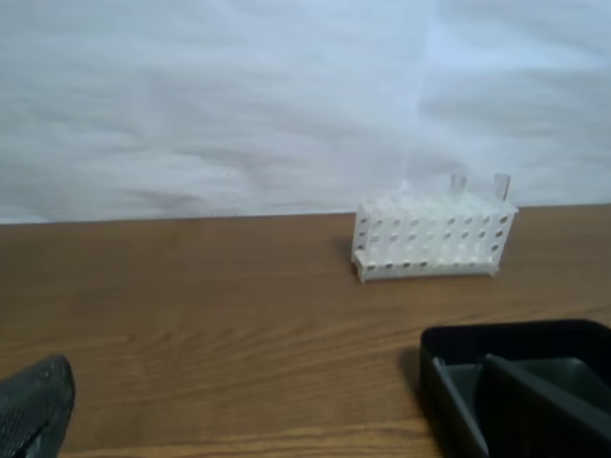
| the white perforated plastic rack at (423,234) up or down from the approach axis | Down. |
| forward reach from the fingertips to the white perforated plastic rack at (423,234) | 36.8 cm. |
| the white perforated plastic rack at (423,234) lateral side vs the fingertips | Right. |
